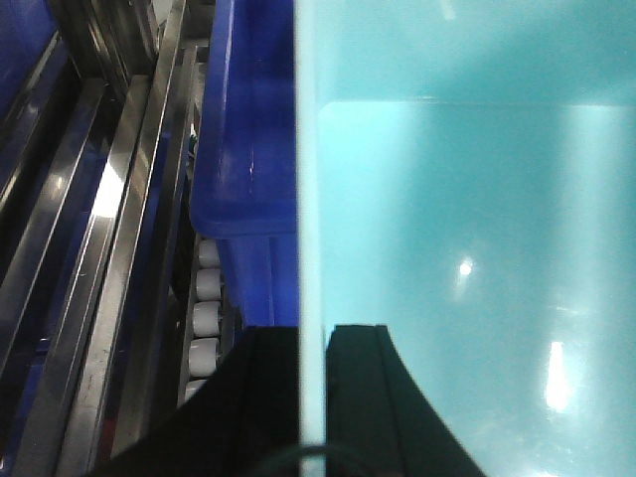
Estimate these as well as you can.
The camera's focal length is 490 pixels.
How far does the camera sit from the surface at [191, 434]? 0.073 m
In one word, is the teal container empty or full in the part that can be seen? Empty
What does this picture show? A close-up from a gripper camera shows the rim and smooth inside of a teal plastic container, with a dark blue plastic container, shiny metal rails and a row of pale rollers beside it.
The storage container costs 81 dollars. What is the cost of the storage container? 81 dollars
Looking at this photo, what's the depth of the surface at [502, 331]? 0.195 m
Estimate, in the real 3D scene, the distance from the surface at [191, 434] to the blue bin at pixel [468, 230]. 0.159 m
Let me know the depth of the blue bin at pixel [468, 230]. 0.205 m
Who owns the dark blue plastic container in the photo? I can't tell who owns it from the photo.
